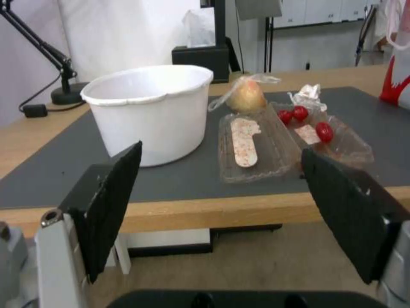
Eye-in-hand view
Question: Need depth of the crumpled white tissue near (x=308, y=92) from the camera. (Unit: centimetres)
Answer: Approx. 48.2 cm.

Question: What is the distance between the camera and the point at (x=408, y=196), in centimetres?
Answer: Approx. 26.0 cm.

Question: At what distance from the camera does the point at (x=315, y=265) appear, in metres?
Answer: Approx. 1.162 m.

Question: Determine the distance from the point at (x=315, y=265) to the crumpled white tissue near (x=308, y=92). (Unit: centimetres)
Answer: Approx. 96.9 cm.

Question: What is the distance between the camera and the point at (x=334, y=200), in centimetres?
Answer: Approx. 9.6 cm.

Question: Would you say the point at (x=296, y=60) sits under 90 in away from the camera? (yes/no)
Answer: No.

